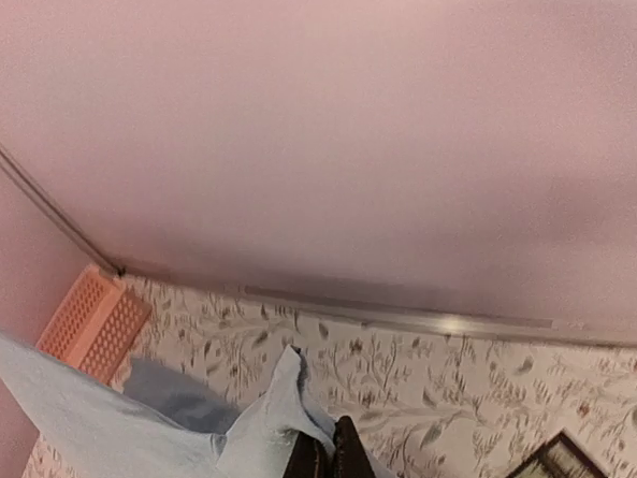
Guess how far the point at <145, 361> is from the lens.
approx. 58.8 centimetres
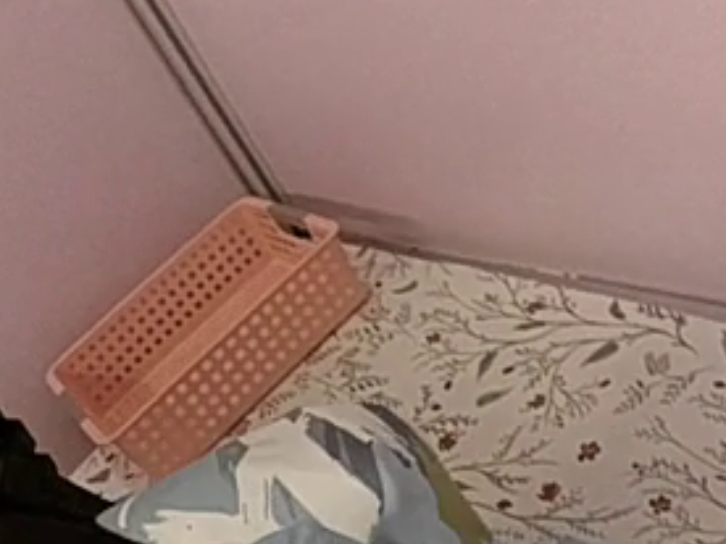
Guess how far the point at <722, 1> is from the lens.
approx. 47.0 centimetres
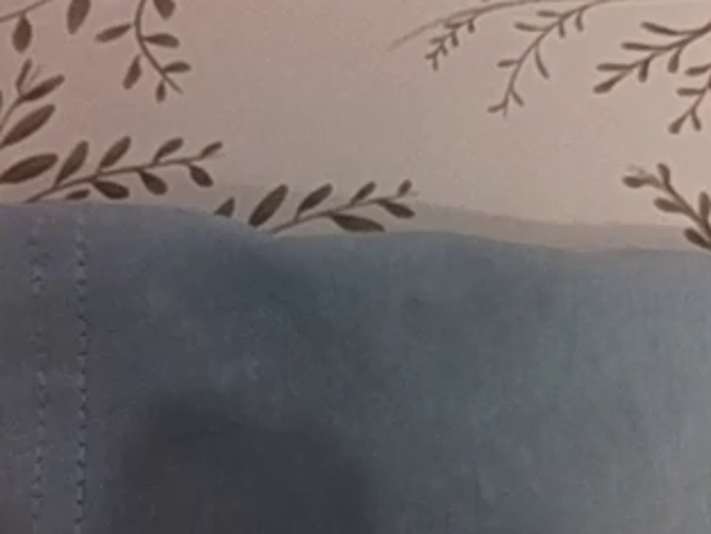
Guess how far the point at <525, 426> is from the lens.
approx. 10.9 centimetres
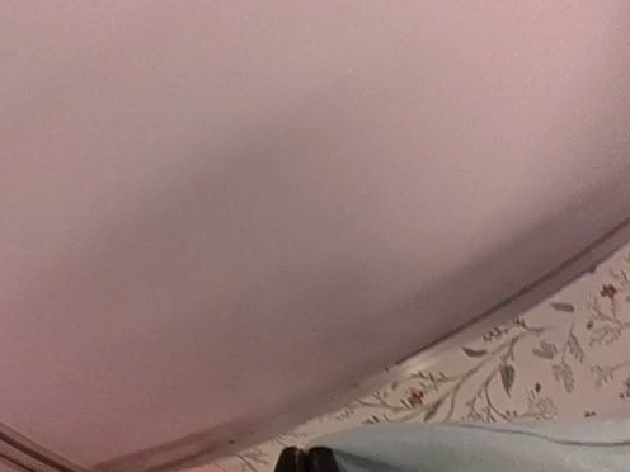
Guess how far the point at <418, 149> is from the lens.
approx. 30.0 centimetres
